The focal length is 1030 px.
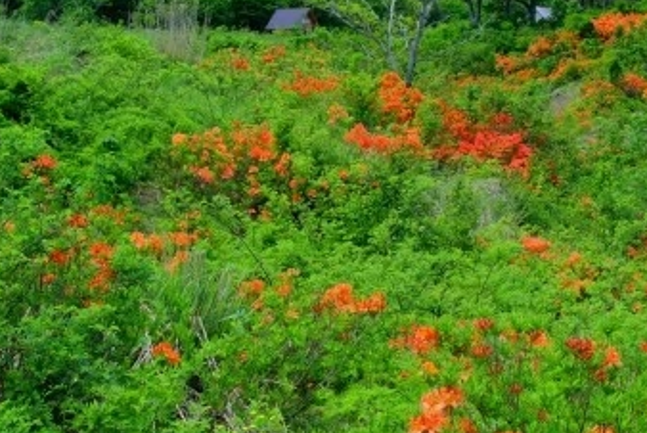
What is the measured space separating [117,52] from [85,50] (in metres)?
0.50

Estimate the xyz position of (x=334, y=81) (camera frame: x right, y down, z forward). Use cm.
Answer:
(16, -203, 1546)

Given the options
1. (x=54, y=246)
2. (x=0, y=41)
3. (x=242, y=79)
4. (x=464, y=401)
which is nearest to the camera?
(x=464, y=401)

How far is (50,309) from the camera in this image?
415cm

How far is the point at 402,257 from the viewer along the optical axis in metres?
7.11

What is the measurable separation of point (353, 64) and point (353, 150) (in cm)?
1138

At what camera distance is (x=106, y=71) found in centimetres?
1207

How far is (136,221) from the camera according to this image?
7.83 m

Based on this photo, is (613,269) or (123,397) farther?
(613,269)

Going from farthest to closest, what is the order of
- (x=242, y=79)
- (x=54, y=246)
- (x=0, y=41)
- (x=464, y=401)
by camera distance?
(x=242, y=79), (x=0, y=41), (x=54, y=246), (x=464, y=401)

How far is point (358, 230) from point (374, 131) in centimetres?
455

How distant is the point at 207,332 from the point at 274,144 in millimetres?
4478

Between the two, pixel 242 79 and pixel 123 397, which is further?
pixel 242 79

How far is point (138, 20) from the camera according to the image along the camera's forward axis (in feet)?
87.4

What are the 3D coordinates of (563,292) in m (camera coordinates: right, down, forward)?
(1.45, 0.46, 6.09)

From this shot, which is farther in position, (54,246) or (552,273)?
(552,273)

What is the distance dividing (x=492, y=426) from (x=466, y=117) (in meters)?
11.4

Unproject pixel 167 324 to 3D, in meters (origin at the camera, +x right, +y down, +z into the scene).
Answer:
(-0.73, 0.51, 5.06)

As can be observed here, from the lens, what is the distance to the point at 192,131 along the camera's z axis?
10025 millimetres

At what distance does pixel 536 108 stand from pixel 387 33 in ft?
15.4

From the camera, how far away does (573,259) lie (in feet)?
24.0

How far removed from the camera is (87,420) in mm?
3708

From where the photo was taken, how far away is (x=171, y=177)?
9467 millimetres
